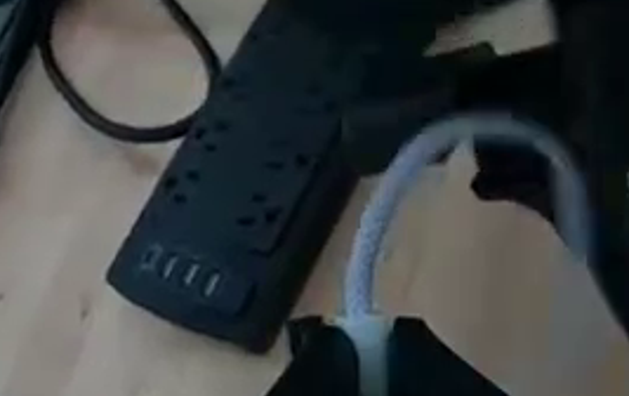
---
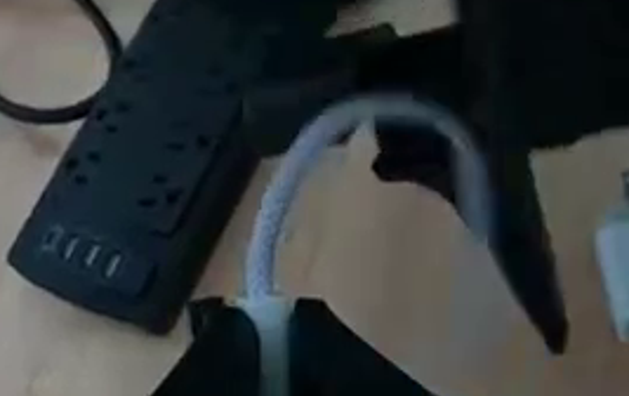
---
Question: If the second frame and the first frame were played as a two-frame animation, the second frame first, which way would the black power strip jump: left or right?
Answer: right

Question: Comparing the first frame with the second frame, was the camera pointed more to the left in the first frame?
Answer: yes

